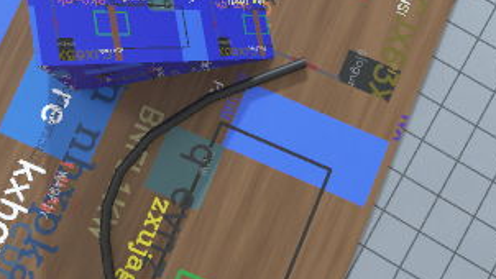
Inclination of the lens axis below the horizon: 86 degrees
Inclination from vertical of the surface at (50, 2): 48 degrees
